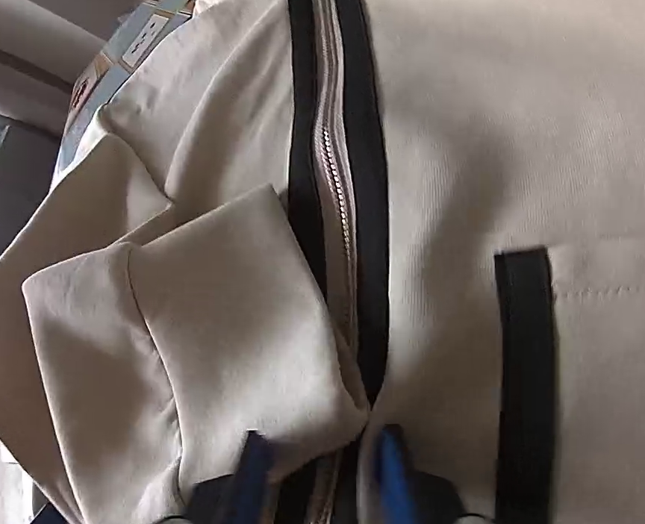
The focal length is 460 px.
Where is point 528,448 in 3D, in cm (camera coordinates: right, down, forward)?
(5.1, 4.4, 9.7)

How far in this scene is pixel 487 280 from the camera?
116mm

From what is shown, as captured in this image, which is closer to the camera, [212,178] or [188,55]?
[212,178]

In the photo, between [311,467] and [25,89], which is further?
[25,89]

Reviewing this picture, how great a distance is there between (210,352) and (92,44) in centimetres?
162.2

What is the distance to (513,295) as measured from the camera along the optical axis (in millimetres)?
111

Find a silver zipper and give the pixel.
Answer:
(336,174)

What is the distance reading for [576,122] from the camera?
0.112 meters

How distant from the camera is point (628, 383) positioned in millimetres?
88

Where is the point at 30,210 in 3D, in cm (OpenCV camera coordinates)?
(-91.0, -19.3, 123.4)

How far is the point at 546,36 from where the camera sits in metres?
0.124

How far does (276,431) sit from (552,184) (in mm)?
101

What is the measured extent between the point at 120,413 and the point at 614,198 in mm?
173

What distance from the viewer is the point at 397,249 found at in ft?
0.438

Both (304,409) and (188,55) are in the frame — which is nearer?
(304,409)

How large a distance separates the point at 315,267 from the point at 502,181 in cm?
6.5

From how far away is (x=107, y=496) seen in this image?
0.468ft

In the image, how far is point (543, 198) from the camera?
11.4cm
